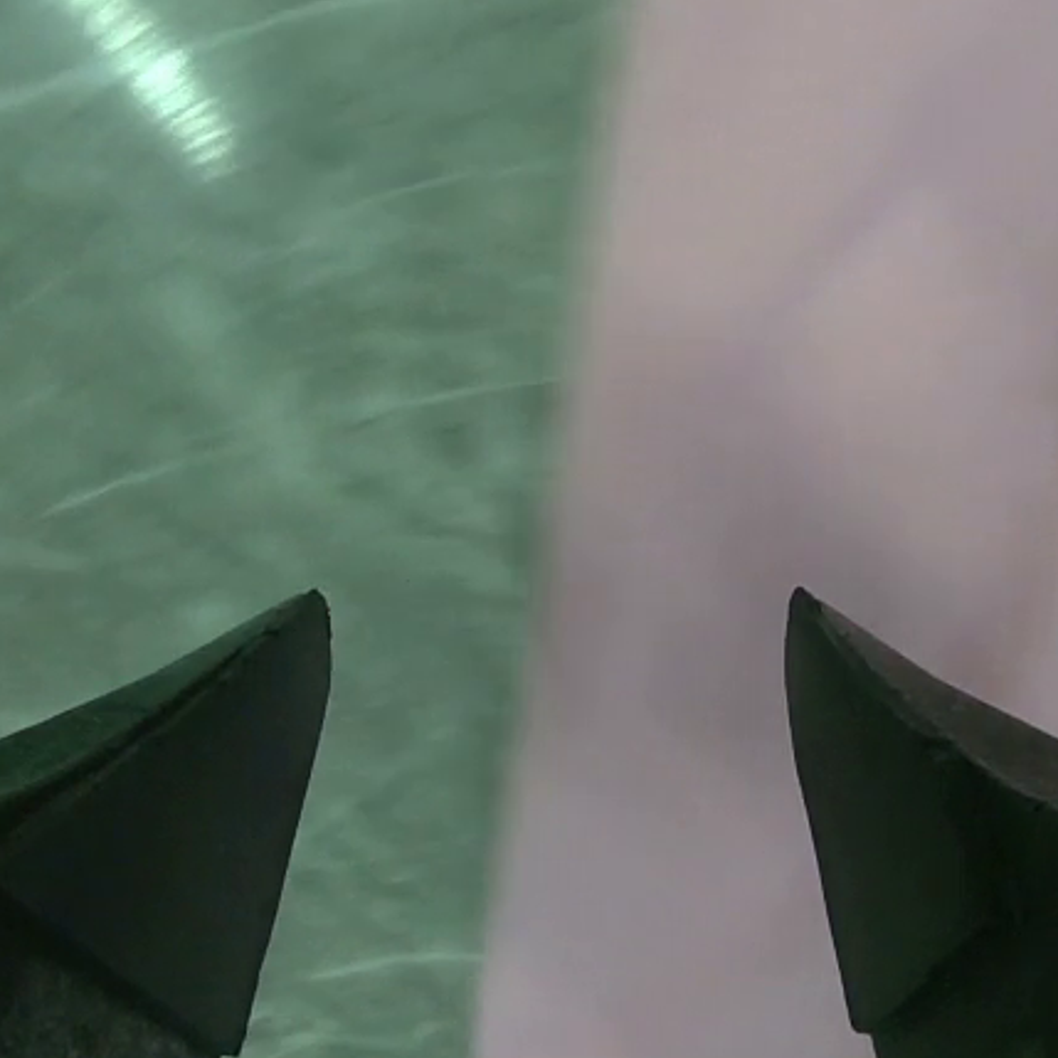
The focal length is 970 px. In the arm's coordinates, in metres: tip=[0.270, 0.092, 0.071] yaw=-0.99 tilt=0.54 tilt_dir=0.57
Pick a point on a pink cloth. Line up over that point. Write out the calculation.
Pink cloth: pixel (970, 348)
Where the gripper would land: (563, 489)
Offset right in the picture ≈ 0.082 m
Offset up in the picture ≈ 0.031 m
Picture right, in the arm's axes = (cos(yaw), sin(yaw)) = (cos(-0.99), sin(-0.99)) = (0.549, -0.836)
Picture up, in the arm's axes = (-sin(yaw), cos(yaw)) = (0.836, 0.549)
Move = offset right × picture right + offset up × picture up = 0.082 × (0.549, -0.836) + 0.031 × (0.836, 0.549) = (0.071, -0.052) m
Target = tip + move = (0.270, 0.092) + (0.071, -0.052) = (0.341, 0.040) m
Length of the move = √(0.071² + (-0.052)²) = 0.088 m
Lined up already (within 0.02 m)? 0.088 ≥ 0.02, so no
